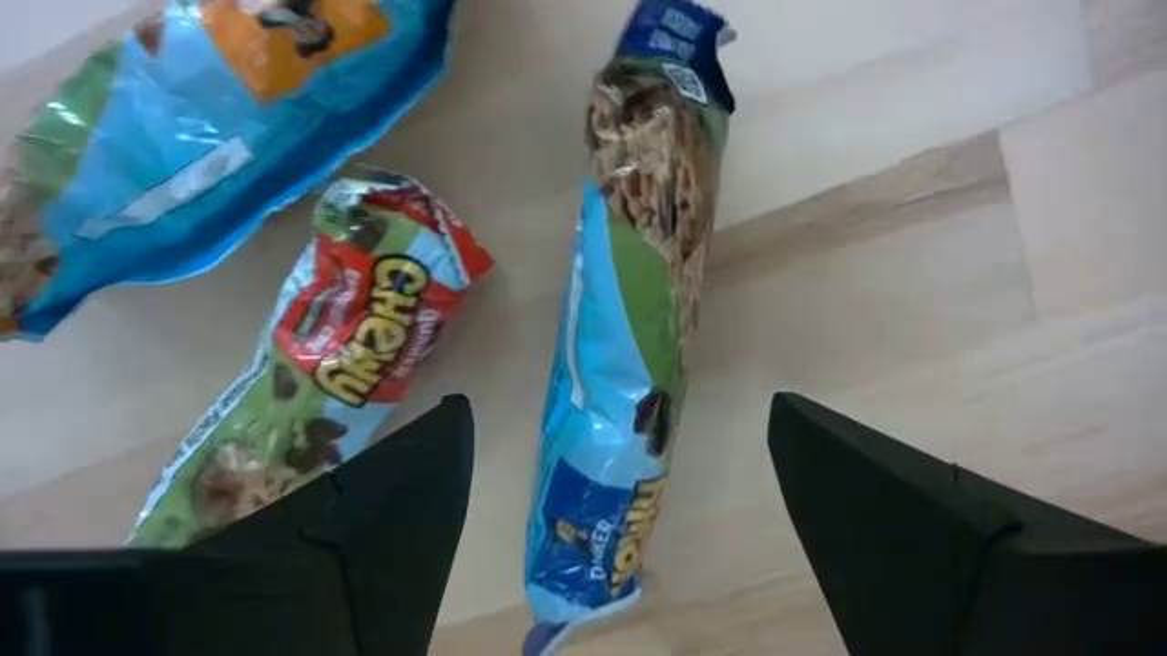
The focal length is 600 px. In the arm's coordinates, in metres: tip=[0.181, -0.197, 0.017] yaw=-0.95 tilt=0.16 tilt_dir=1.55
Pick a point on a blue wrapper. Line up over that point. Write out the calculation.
Blue wrapper: at (662, 99)
Spot straight below the gripper: (637, 424)
Offset right in the picture ~ 0.002 m
Offset up in the picture ~ 0.056 m
Picture right, in the arm's axes = (cos(yaw), sin(yaw)) = (cos(-0.95), sin(-0.95)) = (0.582, -0.813)
Picture up, in the arm's axes = (-sin(yaw), cos(yaw)) = (0.813, 0.582)
Move = offset right * picture right + offset up * picture up = 0.002 * (0.582, -0.813) + 0.056 * (0.813, 0.582) = (0.047, 0.031) m
Target = tip + move = (0.181, -0.197) + (0.047, 0.031) = (0.228, -0.166) m
Distance to move = sqrt(0.047**2 + 0.031**2) = 0.056 m
Lined up already (within 0.02 m)? 0.056 >= 0.02, so no
